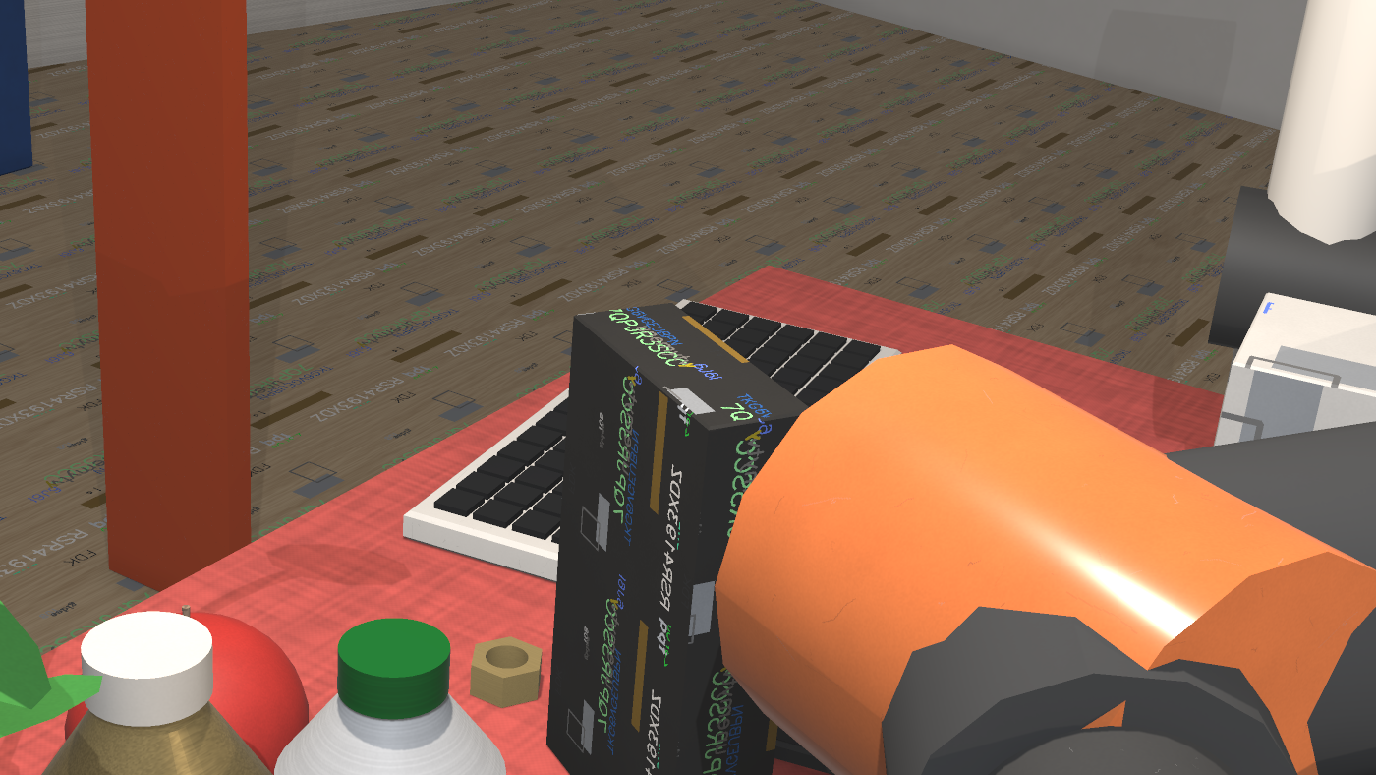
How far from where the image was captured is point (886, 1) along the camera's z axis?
490.3 cm

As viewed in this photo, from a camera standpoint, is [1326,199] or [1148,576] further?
[1326,199]

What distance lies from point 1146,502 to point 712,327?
0.650m

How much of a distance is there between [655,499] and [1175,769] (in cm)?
27.0

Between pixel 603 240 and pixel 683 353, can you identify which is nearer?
pixel 683 353

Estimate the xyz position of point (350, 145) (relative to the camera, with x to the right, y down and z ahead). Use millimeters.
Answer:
(-626, -450, 3647)

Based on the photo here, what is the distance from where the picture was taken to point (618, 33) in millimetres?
4577

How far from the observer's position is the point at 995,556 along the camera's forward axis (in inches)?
16.27

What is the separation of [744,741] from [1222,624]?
0.893 ft

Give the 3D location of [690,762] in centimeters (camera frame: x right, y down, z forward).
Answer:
(0.1, 12.0, 62.9)

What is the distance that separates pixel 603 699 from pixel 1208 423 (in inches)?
19.10

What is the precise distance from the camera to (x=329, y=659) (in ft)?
2.494

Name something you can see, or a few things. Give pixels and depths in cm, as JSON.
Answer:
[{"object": "nut", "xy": [505, 672], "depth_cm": 73.7}]

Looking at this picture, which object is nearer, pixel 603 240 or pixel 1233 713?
pixel 1233 713

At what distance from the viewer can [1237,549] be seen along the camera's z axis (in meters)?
0.398

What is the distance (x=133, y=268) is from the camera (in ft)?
6.573

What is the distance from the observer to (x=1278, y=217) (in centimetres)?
81.2

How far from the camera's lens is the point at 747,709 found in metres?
0.632
